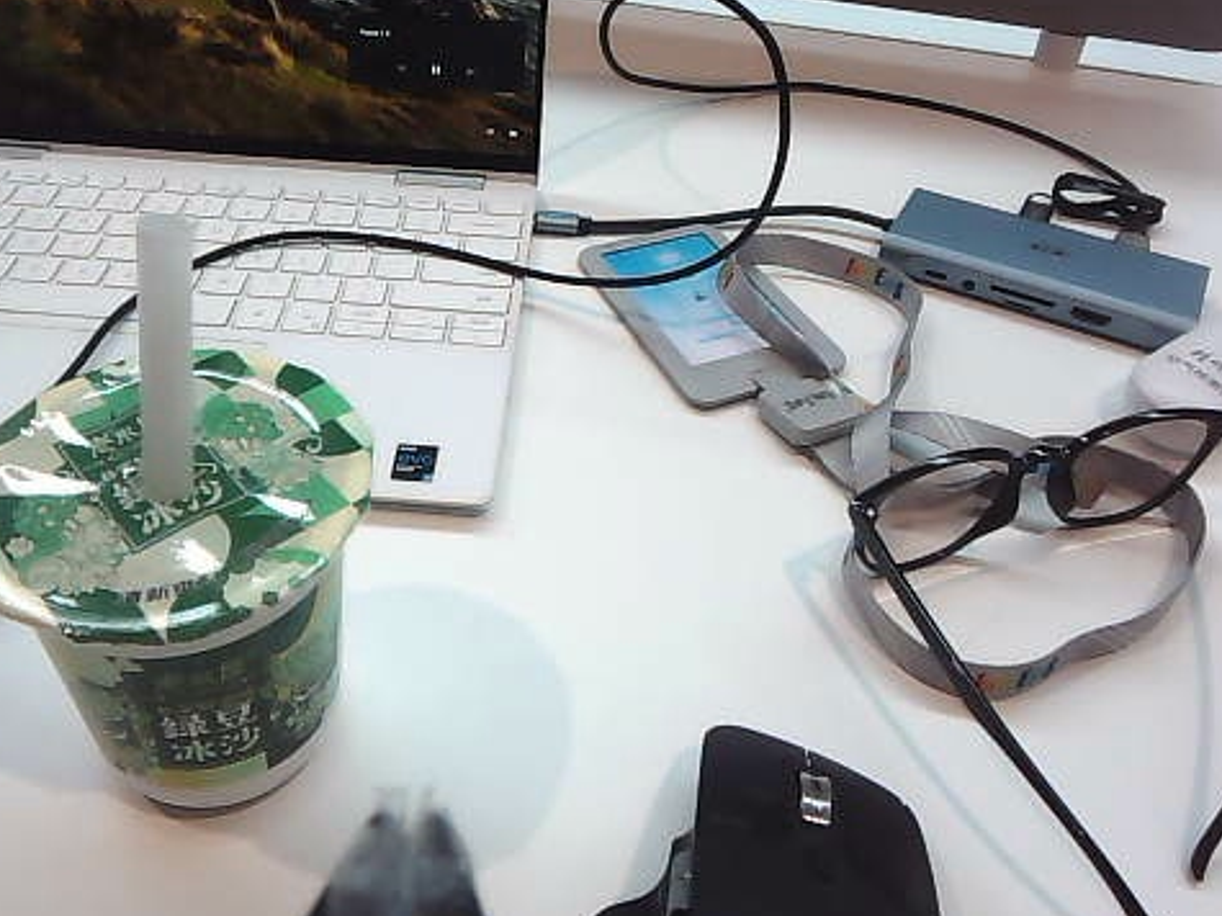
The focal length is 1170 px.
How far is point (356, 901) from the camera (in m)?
0.084
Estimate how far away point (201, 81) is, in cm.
53.3
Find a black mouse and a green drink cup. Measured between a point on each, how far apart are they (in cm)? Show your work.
Black mouse: at (793, 888), depth ≈ 24.2 cm
Green drink cup: at (181, 618), depth ≈ 22.9 cm
Difference across the image ≈ 13.6 cm
Depth difference = 24.2 − 22.9 = 1.3 cm
Straight-line distance = √(difference across the image² + depth difference²) = √(13.6² + 1.3²) = 13.7 cm
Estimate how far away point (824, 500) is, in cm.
38.7
